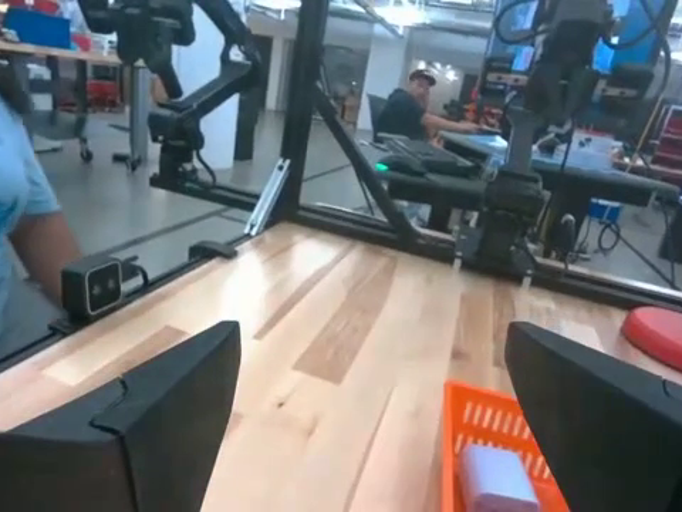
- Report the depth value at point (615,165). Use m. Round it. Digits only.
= 1.28
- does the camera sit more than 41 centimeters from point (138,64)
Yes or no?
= Yes.
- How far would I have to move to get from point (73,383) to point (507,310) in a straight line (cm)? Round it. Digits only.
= 50
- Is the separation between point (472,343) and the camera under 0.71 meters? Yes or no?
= Yes.
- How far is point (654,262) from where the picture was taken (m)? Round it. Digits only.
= 3.95
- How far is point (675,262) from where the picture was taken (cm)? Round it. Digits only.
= 409
